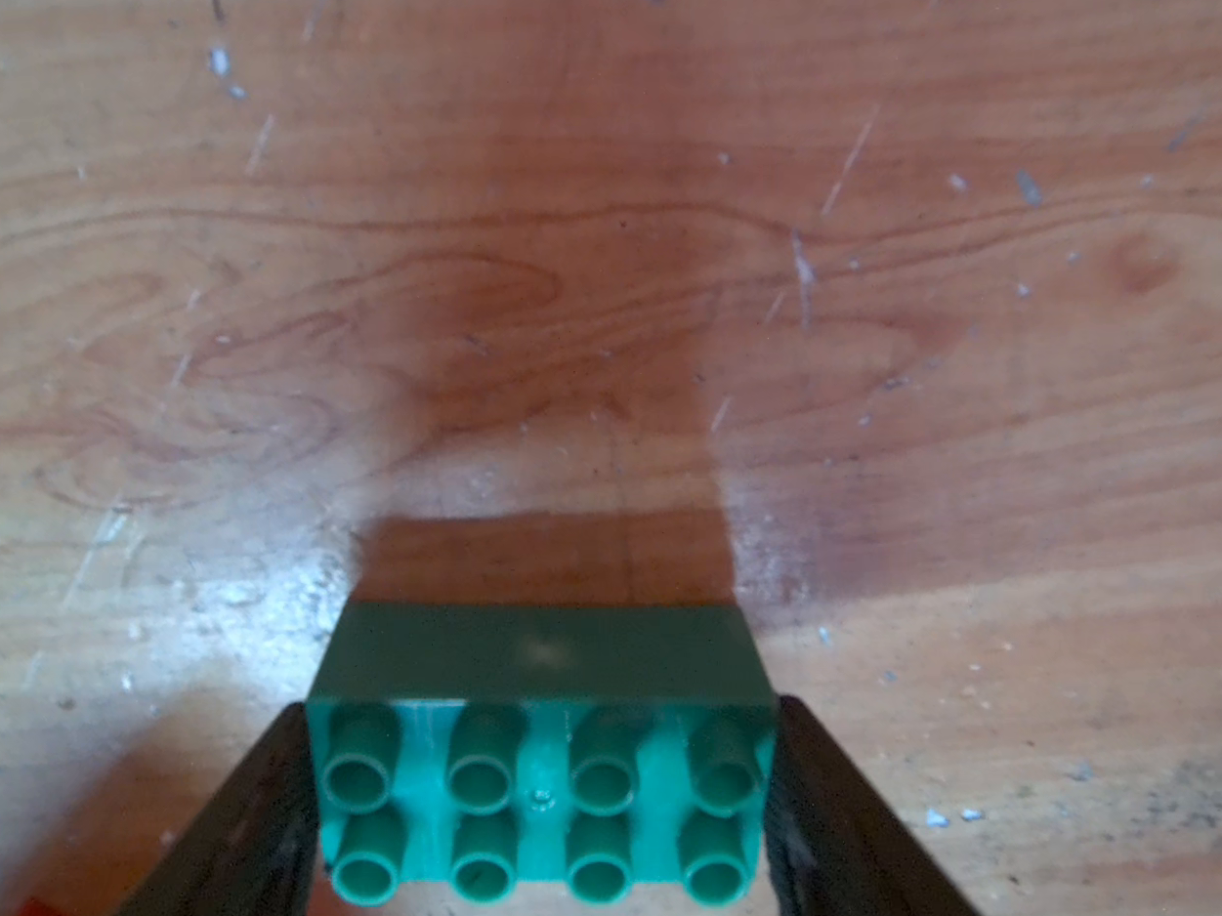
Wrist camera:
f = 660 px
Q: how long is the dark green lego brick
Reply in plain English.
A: 0.059 metres end to end.
